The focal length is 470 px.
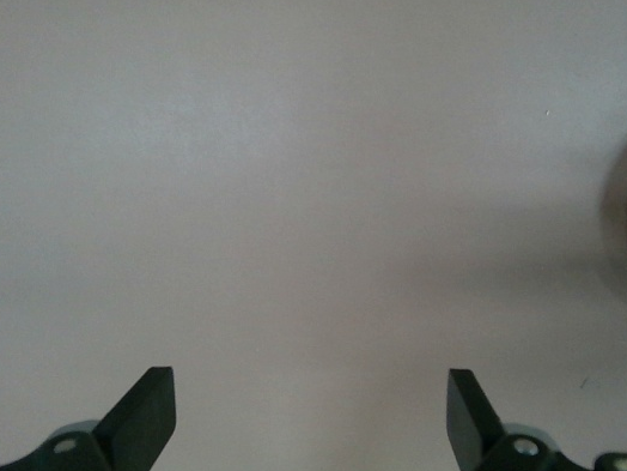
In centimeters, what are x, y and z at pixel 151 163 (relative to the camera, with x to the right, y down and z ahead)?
(-21.6, -9.7, 63.0)

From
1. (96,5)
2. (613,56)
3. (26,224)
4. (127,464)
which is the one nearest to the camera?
(127,464)

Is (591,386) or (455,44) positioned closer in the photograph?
(455,44)

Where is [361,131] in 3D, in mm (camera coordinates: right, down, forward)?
(63, -136, 598)

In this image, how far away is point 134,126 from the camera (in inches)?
24.55

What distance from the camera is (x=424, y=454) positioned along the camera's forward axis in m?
0.666

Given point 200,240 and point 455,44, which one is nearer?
point 455,44

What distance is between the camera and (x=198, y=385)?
676 mm

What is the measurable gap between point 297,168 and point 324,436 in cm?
38.4

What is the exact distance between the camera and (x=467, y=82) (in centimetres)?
57.8

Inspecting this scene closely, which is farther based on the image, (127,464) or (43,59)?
(43,59)

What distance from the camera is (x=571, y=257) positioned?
60.5 cm

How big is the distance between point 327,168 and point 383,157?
0.075 meters

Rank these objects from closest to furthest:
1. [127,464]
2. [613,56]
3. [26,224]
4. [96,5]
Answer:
[127,464] → [613,56] → [96,5] → [26,224]

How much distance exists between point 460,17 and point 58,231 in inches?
23.92

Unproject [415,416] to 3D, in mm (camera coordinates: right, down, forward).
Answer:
(146, 256, 658)

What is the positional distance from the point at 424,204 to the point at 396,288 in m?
0.120

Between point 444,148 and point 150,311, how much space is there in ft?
1.509

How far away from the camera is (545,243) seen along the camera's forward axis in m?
0.604

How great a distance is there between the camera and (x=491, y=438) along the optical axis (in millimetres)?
113

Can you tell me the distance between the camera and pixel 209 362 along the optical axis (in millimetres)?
669

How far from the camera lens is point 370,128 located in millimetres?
596

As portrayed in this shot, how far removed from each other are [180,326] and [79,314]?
0.144 meters
